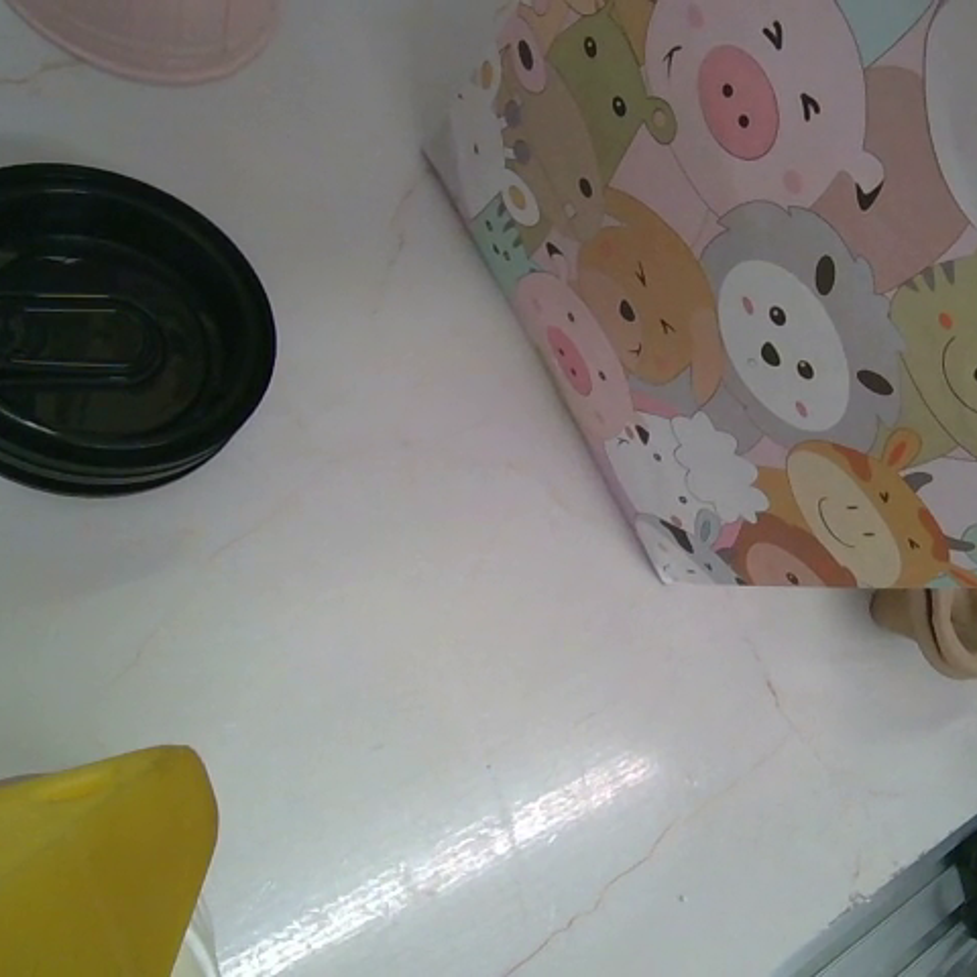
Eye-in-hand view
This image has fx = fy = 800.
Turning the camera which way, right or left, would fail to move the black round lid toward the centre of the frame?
right

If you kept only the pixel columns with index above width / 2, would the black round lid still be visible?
no

